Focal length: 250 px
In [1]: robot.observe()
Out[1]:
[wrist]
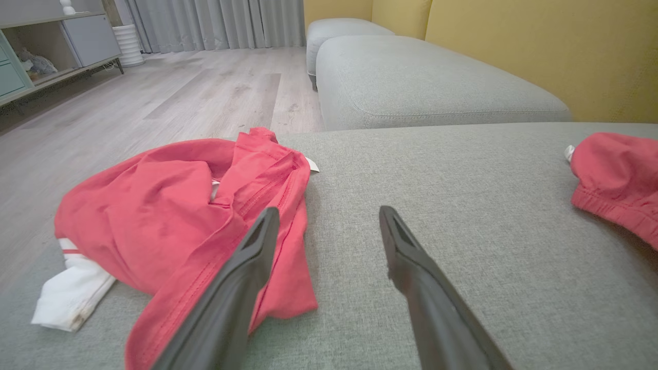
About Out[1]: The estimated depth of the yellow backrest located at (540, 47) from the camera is 69.5 cm.
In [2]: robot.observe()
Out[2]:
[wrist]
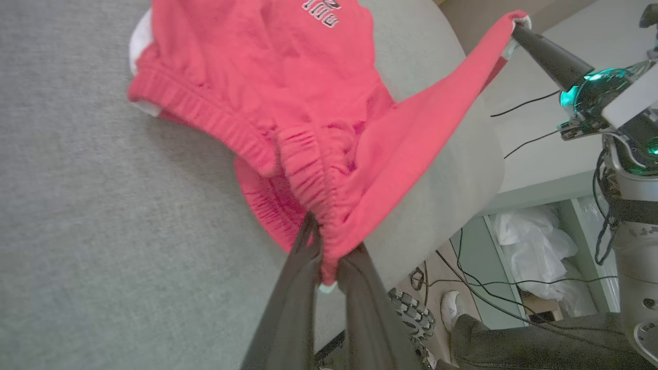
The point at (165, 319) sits 13.5 cm from the camera.
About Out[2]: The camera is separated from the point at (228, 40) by 16.1 cm.
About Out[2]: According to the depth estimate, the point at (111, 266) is 12.4 cm from the camera.
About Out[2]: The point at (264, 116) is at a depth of 14.5 cm.
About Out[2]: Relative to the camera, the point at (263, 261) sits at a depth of 17.6 cm.
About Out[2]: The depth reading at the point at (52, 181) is 11.5 cm.
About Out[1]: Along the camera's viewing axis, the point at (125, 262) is 15.9 cm out.
